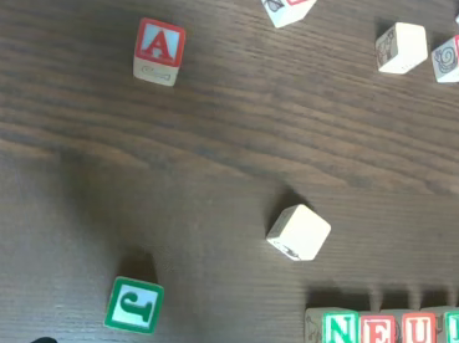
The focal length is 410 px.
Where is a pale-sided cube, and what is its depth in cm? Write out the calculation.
Pixel: (401, 45)
Edge pixels: (376, 48), (427, 48)
Span in the image = 427 - 376 = 51 px
Real span: about 4.2 cm
Depth = focal length * real span / span in the image = 410 * 4.2 / 51 = 33.8 cm
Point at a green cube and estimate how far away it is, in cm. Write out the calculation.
Pixel: (136, 298)
Edge pixels: (129, 329), (141, 281)
Span in the image = sqrt((141 - 129)^2 + (329 - 281)^2) = 49 px
Real span: about 3.0 cm
Depth = focal length * real span / span in the image = 410 * 3.0 / 49 = 25.1 cm
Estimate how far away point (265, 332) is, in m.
0.303
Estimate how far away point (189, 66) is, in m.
0.307
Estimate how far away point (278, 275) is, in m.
0.310
